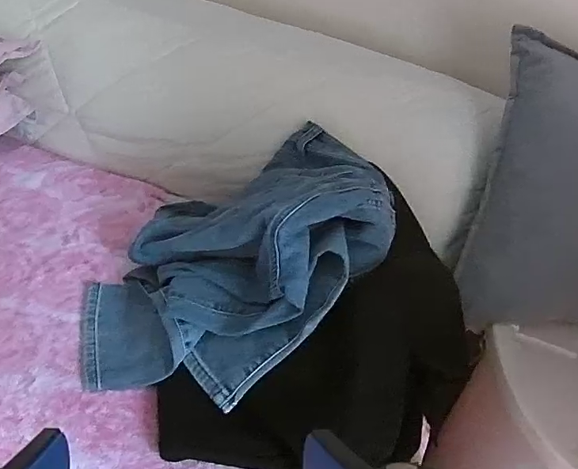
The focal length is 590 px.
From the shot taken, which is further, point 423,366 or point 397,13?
point 397,13

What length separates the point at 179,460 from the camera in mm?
587

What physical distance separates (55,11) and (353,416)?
726mm

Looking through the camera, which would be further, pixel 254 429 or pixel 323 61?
pixel 323 61

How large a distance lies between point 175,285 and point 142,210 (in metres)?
0.264

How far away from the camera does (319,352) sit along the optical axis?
0.639 meters

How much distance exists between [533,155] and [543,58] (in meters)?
0.133

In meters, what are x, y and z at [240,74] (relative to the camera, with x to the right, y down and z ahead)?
(-0.065, -0.232, 0.830)

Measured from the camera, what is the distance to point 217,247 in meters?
0.690

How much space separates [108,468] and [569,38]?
895 millimetres

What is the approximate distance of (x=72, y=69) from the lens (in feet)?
2.780

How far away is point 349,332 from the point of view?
2.086 feet

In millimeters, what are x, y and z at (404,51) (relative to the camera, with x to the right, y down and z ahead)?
(192, -295, 904)

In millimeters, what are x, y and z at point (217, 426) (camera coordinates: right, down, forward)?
(-76, 211, 620)

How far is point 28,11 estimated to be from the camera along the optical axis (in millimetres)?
815

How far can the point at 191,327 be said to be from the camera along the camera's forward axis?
64.6 cm

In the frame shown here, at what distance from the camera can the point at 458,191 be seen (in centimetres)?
81.5

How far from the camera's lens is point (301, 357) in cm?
64.3

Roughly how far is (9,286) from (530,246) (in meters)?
0.727

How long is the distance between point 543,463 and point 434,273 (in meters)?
0.303

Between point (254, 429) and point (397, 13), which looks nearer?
point (254, 429)
